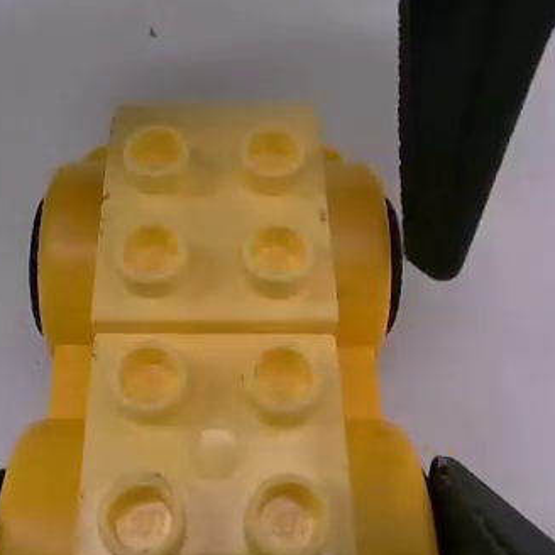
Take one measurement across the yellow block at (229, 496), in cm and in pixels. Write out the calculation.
True size: about 3.2 cm
Edges: (80, 496), (351, 496)
Size in pixels = 351 - 80 = 271 px
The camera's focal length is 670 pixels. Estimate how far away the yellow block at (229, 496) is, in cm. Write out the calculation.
Depth = focal length * true size / size in pixels = 670 * 3.2 / 271 = 7.9 cm
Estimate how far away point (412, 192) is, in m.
0.096
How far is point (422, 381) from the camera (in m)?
0.124
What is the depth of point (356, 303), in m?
0.103
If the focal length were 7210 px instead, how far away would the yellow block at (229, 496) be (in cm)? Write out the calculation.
Depth = focal length * true size / size in pixels = 7210 * 3.2 / 271 = 85.1 cm
